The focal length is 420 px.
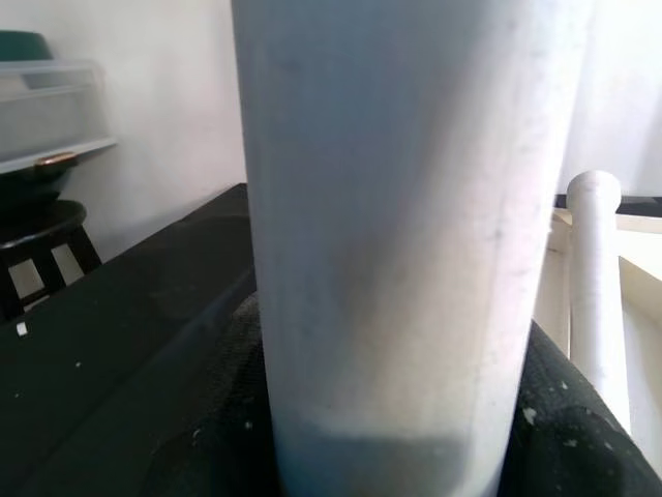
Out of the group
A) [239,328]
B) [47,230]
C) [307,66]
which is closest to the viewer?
[307,66]

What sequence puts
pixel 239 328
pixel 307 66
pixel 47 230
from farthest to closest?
1. pixel 47 230
2. pixel 239 328
3. pixel 307 66

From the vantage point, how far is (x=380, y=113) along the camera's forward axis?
4.9cm

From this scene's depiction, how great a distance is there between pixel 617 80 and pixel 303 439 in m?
0.719

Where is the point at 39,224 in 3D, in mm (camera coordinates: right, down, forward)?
(-539, -37, 772)

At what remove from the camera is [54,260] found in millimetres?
797

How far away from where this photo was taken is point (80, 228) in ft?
2.594

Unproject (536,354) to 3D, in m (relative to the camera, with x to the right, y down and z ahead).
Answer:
(0.031, 0.017, 0.064)

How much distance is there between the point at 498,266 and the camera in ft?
0.172

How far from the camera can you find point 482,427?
5.6 centimetres

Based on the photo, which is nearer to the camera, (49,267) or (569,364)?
(569,364)

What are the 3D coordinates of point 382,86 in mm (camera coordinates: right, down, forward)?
(6, -18, 48)

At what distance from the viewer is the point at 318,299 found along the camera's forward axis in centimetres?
5.3

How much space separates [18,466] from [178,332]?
136 millimetres

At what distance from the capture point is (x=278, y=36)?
0.163 feet

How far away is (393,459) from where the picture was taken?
56mm

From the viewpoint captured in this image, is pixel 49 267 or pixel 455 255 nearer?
pixel 455 255

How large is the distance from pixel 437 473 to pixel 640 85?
2.368 feet

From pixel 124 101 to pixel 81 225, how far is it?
0.260m

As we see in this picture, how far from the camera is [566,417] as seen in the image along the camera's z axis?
0.057 meters

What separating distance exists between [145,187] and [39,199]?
19.0 cm
